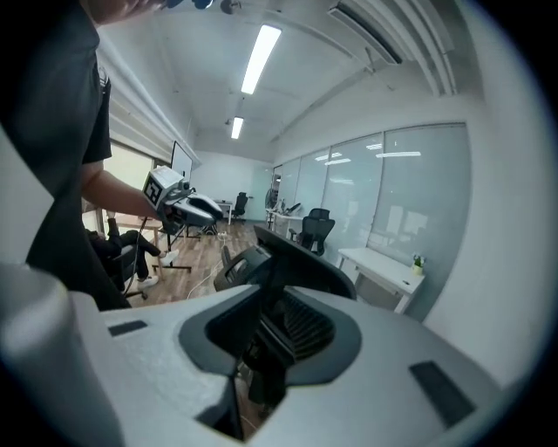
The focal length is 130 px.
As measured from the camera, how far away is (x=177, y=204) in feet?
0.81

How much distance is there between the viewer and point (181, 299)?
1169mm

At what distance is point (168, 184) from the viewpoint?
0.24 m

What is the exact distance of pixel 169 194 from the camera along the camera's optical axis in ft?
0.79

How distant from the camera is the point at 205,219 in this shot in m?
0.25

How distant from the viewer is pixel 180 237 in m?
2.52

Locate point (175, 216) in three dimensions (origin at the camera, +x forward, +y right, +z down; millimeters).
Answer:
(256, -231, -15)

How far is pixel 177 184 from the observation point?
0.868 feet

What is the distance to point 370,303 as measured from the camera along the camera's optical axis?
1.45 meters

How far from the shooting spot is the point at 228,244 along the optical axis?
2.81 meters
